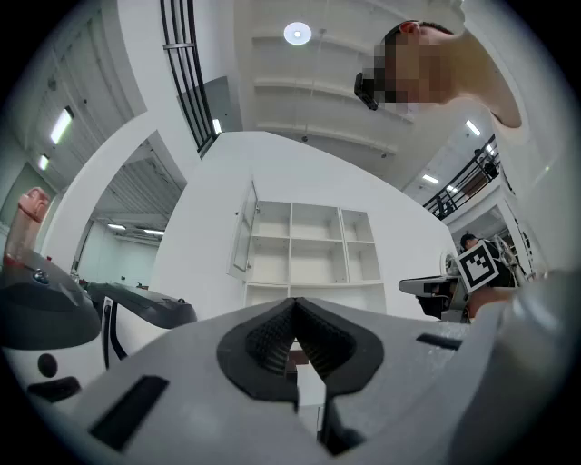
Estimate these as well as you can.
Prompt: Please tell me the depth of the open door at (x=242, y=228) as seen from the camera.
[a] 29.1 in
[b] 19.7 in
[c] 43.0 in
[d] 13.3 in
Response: a

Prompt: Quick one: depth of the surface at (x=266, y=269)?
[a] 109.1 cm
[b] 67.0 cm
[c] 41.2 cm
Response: a

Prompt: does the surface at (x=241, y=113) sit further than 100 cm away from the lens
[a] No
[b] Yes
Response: b

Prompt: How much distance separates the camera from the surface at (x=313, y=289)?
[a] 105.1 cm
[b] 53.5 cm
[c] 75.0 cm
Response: a

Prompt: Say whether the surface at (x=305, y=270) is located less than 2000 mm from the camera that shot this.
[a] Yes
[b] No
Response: a

